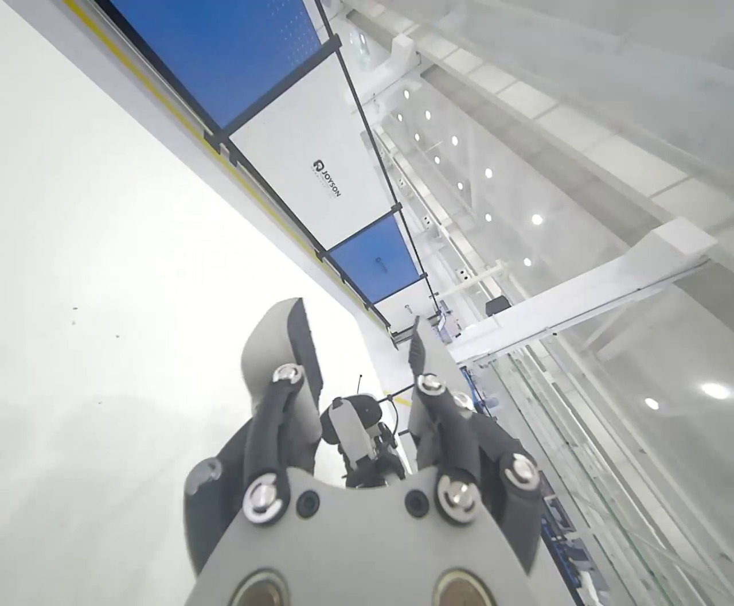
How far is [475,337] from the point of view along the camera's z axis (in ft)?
10.44

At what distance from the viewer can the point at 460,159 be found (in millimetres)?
4925

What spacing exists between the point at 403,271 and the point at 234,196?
1.64m

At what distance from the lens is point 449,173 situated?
205.18 inches

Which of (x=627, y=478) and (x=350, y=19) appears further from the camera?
(x=350, y=19)

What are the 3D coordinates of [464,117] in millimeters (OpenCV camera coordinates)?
(1845, -3428, 4542)

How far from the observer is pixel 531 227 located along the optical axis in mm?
4015

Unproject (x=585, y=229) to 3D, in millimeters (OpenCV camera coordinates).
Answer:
(2885, -1040, 3273)

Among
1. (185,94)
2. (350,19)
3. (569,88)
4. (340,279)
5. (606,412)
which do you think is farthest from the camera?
(350,19)

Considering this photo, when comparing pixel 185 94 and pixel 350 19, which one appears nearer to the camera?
pixel 185 94

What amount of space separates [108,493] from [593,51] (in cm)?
507.0

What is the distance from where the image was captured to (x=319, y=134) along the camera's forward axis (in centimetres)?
160.9

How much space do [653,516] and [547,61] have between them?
20.502ft

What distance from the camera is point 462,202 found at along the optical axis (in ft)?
17.02

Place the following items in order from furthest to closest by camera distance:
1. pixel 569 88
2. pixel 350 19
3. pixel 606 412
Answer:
pixel 350 19
pixel 606 412
pixel 569 88

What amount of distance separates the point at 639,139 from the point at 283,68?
3814 mm

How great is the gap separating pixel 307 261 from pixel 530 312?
2.55 m

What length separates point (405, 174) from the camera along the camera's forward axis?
533.9 centimetres

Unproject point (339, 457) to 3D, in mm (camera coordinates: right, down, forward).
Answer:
(-30, 213, 373)

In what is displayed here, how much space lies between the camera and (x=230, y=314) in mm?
301

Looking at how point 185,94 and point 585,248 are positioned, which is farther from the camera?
point 585,248

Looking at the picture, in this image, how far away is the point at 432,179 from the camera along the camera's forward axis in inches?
213.58

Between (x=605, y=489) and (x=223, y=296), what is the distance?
18.494 ft
